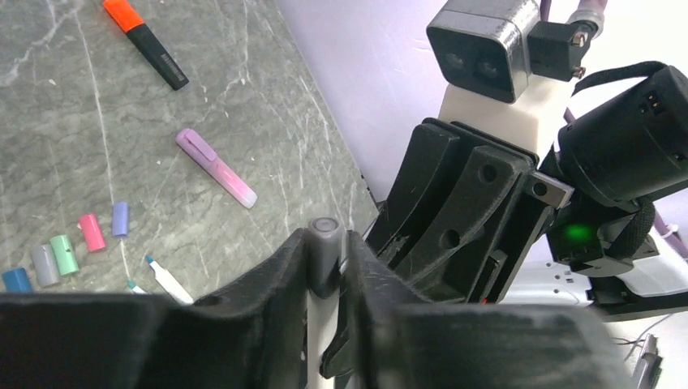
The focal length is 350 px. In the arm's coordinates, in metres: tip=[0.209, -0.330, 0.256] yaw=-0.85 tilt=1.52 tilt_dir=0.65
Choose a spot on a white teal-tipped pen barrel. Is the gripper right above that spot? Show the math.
White teal-tipped pen barrel: at (165, 279)
Where the gripper would land: (88, 322)
Offset right in the image ≈ 0.048 m
Offset up in the image ≈ 0.048 m
Image right, in the arm's axes = (cos(yaw), sin(yaw)) = (cos(-0.85), sin(-0.85)) = (0.660, -0.751)
Image up, in the arm's axes = (-sin(yaw), cos(yaw)) = (0.751, 0.660)
Move = offset right × image right + offset up × image up = 0.048 × (0.660, -0.751) + 0.048 × (0.751, 0.660) = (0.068, -0.004) m
New position = tip + move = (0.209, -0.330) + (0.068, -0.004) = (0.277, -0.334) m
Distance to move = √(0.068² + (-0.004)²) = 0.068 m
Lined up (within 0.02 m)? 0.068 ≥ 0.02, so no
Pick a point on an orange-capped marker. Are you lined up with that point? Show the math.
Orange-capped marker: at (127, 18)
Where the gripper would land: (88, 322)
Offset right in the image ≈ -0.085 m (measured parallel to the ground, though from here the point appears right of the landing spot)
Offset up in the image ≈ 0.291 m
Image right, in the arm's axes = (cos(yaw), sin(yaw)) = (cos(-0.85), sin(-0.85)) = (0.660, -0.751)
Image up, in the arm's axes = (-sin(yaw), cos(yaw)) = (0.751, 0.660)
Move = offset right × image right + offset up × image up = -0.085 × (0.660, -0.751) + 0.291 × (0.751, 0.660) = (0.162, 0.256) m
New position = tip + move = (0.209, -0.330) + (0.162, 0.256) = (0.371, -0.074) m
Distance to move = √(0.162² + 0.256²) = 0.303 m
Lined up (within 0.02 m)? 0.303 ≥ 0.02, so no
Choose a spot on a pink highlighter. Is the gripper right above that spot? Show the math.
Pink highlighter: at (192, 143)
Where the gripper would land: (88, 322)
Offset right in the image ≈ 0.024 m
Offset up in the image ≈ 0.194 m
Image right, in the arm's axes = (cos(yaw), sin(yaw)) = (cos(-0.85), sin(-0.85)) = (0.660, -0.751)
Image up, in the arm's axes = (-sin(yaw), cos(yaw)) = (0.751, 0.660)
Move = offset right × image right + offset up × image up = 0.024 × (0.660, -0.751) + 0.194 × (0.751, 0.660) = (0.162, 0.110) m
New position = tip + move = (0.209, -0.330) + (0.162, 0.110) = (0.371, -0.220) m
Distance to move = √(0.162² + 0.110²) = 0.196 m
Lined up (within 0.02 m)? 0.196 ≥ 0.02, so no
